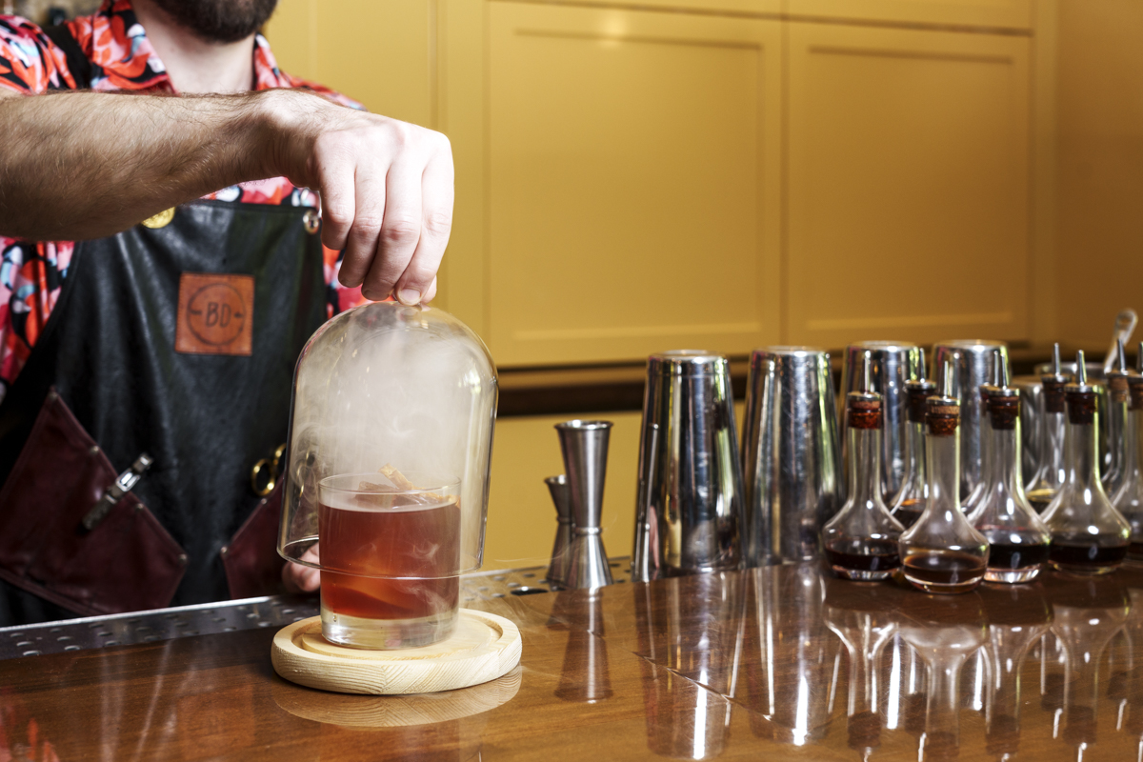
Q1. In the real world, how wide is the glass cloche in inches?
A1. 5.0 inches.

Q2. How long is the bitters bottle seen at <942, 517> in reality in inches?
A2. 6.4 inches.

